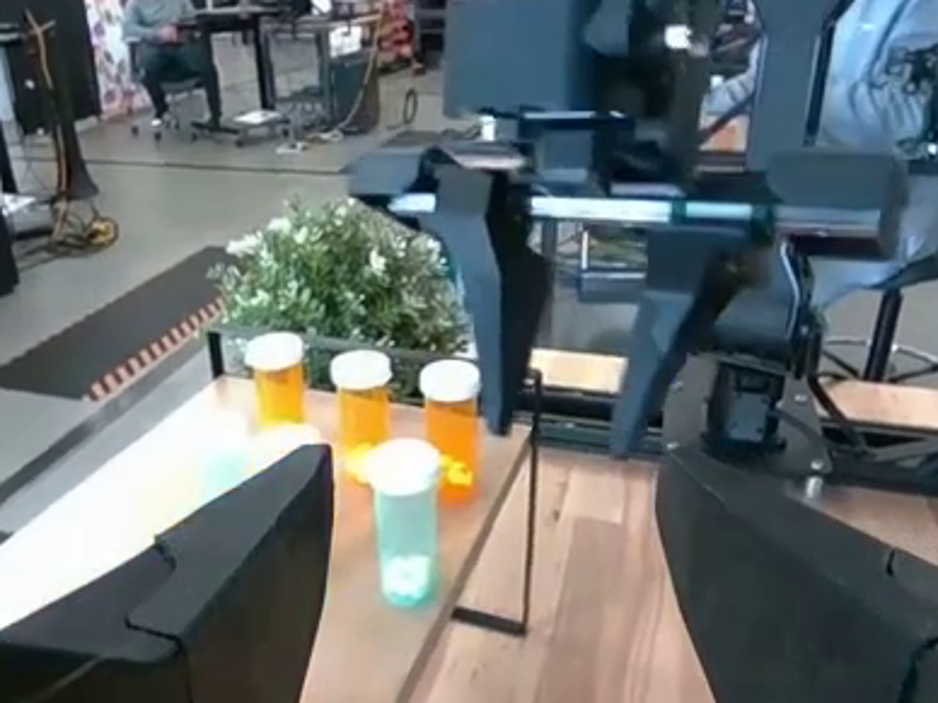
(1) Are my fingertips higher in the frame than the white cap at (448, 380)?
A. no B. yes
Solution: A
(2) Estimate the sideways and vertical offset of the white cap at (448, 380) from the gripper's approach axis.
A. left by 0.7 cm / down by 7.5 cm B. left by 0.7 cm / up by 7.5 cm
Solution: A
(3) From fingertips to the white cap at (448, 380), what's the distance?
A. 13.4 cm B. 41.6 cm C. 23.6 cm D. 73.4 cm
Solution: C
